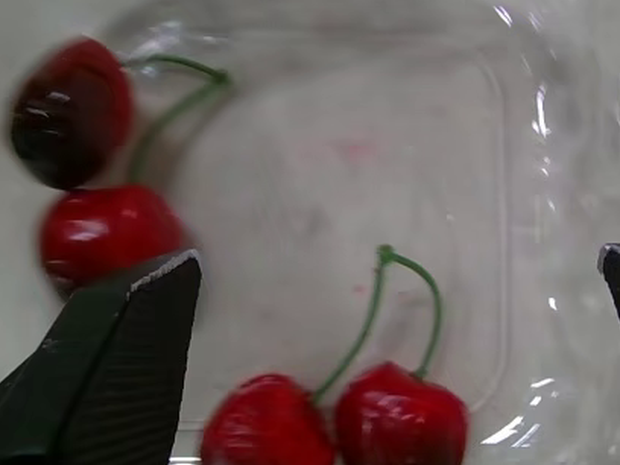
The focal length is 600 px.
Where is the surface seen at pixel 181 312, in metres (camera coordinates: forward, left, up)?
(0.096, 0.020, -0.013)

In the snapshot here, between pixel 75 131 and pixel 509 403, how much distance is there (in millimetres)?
127

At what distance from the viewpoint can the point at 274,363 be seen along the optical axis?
0.156 m

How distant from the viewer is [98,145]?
0.467ft

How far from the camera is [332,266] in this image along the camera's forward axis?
0.518ft

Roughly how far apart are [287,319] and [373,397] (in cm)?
3.1

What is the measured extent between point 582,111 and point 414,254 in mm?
60

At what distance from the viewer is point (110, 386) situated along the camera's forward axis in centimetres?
6.7

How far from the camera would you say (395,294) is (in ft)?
0.515

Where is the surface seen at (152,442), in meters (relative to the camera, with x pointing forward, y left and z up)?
(0.078, 0.020, -0.027)

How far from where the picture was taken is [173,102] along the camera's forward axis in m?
0.158

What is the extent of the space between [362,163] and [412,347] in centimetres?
5.1

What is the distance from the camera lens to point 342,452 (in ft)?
0.474

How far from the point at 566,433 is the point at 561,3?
0.116 meters

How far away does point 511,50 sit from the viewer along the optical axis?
157mm

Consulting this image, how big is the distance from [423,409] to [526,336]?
3.7 cm

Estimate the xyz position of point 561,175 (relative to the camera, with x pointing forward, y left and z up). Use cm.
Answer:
(15.3, -6.7, 1.5)

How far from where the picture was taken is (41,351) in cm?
6.7
